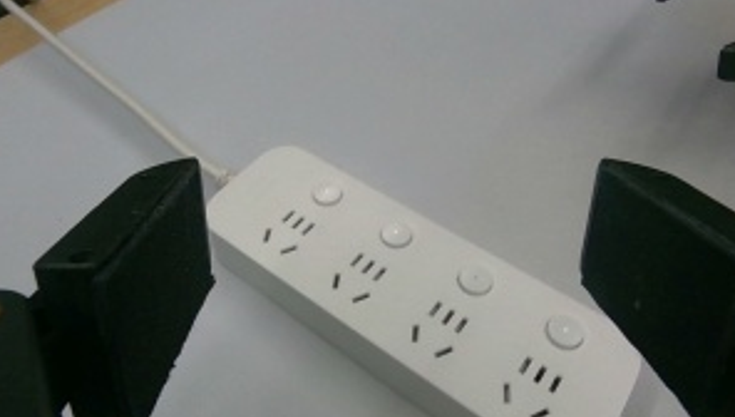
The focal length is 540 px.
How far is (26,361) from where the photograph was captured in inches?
2.35

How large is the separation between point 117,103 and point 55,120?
0.04m

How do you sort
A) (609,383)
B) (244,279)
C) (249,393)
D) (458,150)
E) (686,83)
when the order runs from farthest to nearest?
(686,83), (458,150), (244,279), (249,393), (609,383)

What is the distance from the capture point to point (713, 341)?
0.257ft

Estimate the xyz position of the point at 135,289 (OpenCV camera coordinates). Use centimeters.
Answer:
(-3.4, 1.2, 7.7)

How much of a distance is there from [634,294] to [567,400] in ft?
0.42

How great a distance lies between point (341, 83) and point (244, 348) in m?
0.20

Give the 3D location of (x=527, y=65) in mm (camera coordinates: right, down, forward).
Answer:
(112, -100, 380)

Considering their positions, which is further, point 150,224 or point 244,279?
point 244,279

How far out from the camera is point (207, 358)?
0.825ft

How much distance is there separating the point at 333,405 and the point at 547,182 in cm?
17.5

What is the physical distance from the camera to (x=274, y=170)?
0.926 feet

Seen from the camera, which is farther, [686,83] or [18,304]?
[686,83]

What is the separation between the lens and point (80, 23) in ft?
1.40

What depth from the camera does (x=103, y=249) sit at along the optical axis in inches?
2.89

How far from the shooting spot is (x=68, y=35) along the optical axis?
0.42m

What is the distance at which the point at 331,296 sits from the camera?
235 mm

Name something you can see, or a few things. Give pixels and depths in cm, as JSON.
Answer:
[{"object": "strip", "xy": [418, 301], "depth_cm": 23.3}]
